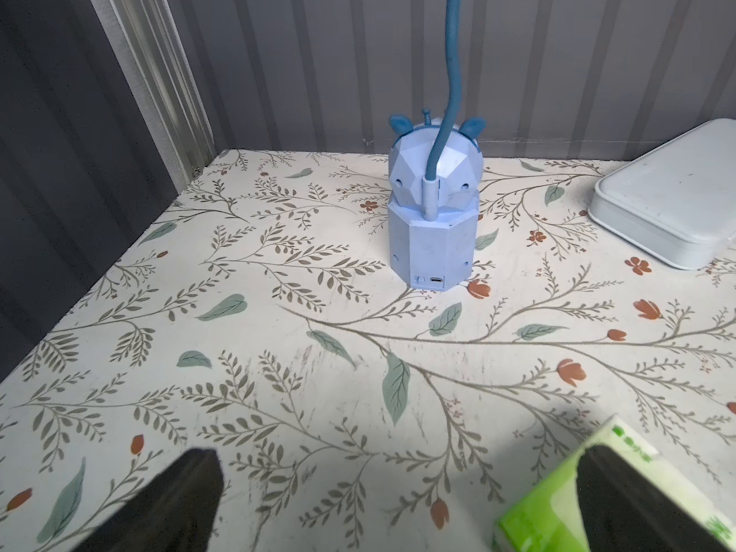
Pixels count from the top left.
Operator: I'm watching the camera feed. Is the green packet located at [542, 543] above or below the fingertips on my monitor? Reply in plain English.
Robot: The green packet located at [542, 543] appears below the fingertips in the photo.
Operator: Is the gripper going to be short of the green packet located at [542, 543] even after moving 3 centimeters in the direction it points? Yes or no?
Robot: No.
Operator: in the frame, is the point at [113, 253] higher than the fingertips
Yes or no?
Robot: Yes.
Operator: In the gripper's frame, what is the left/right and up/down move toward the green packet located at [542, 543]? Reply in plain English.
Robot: The in-plane displacement from the gripper axis to the green packet located at [542, 543] amounts to 5.4 centimeters to the right and 6.1 centimeters down.
